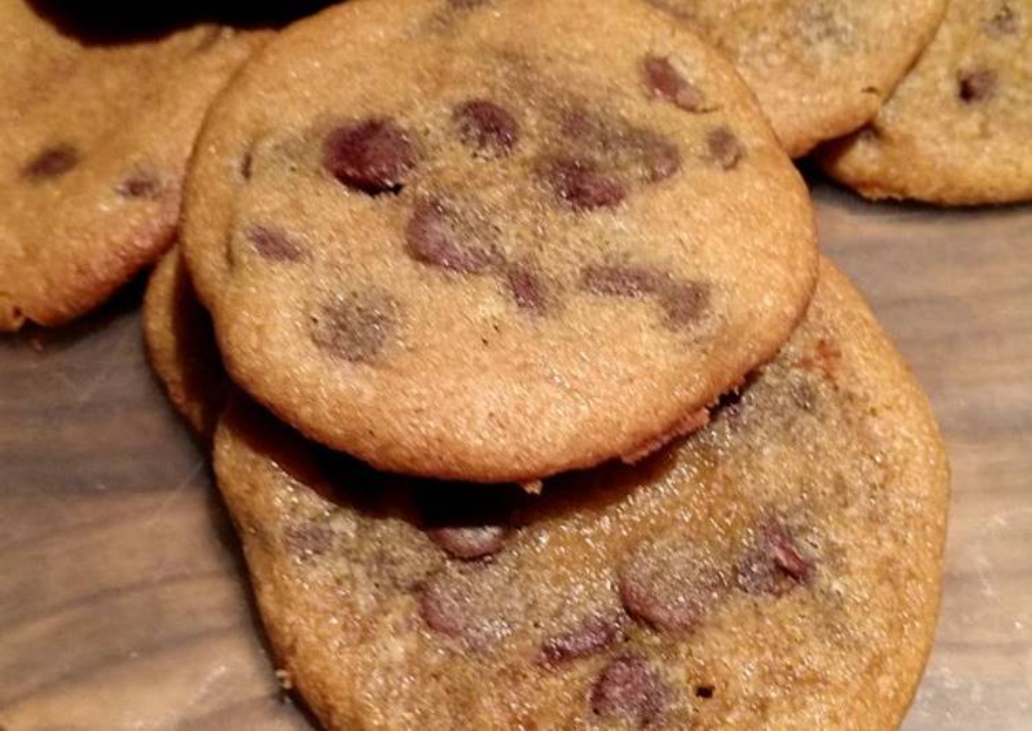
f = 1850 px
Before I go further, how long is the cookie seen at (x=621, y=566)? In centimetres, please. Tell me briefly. around 7.1 cm
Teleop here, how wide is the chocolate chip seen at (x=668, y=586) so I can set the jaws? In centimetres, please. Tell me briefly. 1.1 cm or so.
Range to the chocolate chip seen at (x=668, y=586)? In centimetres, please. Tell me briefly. I'd estimate 19.0 cm.
